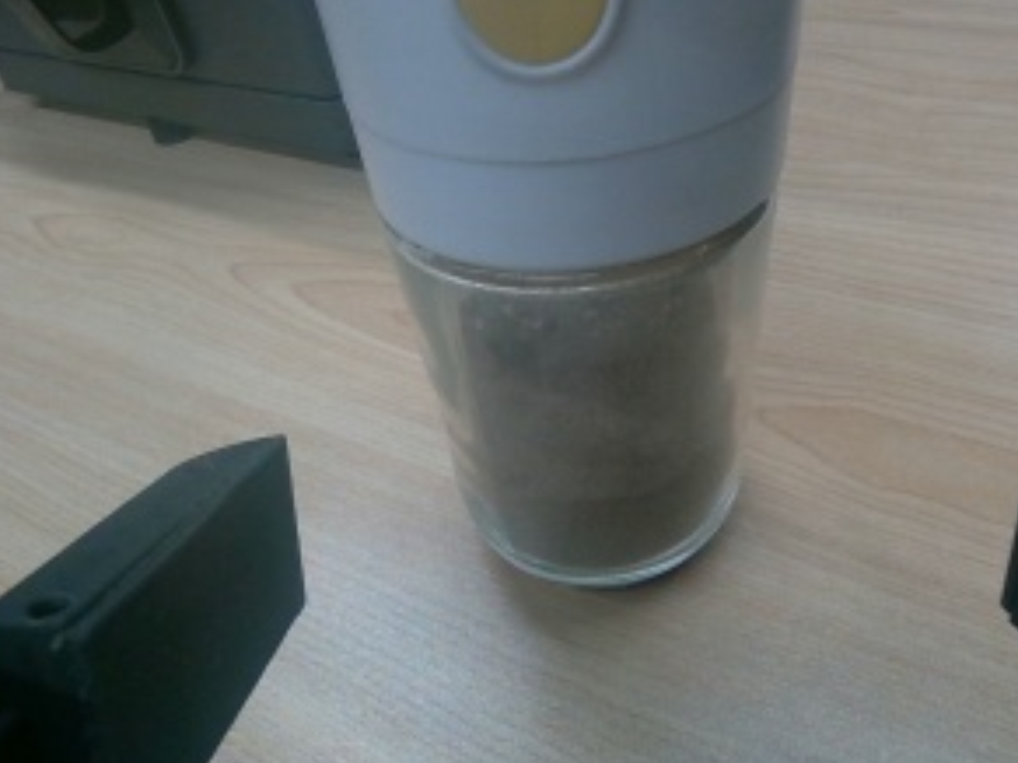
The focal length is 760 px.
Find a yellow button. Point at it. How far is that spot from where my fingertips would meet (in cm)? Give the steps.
Where the fingertips would meet: pixel (643, 457), depth ≈ 11.2 cm
Yellow button: pixel (540, 33), depth ≈ 6.6 cm
Ahead = object depth − fingertip depth = 6.6 − 11.2 = -4.6 cm
Right of the fingertips ≈ -1.3 cm
Down from the fingertips ≈ -3.9 cm
Straight-line distance = √(ahead² + right² + down²) = √((-4.6)² + (-1.3)² + (-3.9)²) = 6.2 cm
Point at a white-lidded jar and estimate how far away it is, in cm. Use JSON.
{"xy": [571, 113], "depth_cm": 7.1}
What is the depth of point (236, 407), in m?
0.184
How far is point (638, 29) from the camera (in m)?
0.066
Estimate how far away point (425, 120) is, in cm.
7.5
